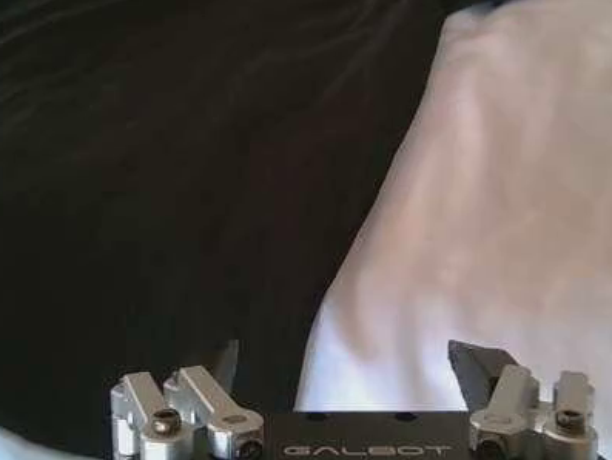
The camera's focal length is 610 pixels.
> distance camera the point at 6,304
approximately 31.5 centimeters
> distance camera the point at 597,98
approximately 37.2 centimeters
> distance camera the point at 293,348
approximately 27.4 centimeters
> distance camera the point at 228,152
approximately 37.4 centimeters
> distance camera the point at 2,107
approximately 43.2 centimeters
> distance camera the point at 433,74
approximately 42.4 centimeters
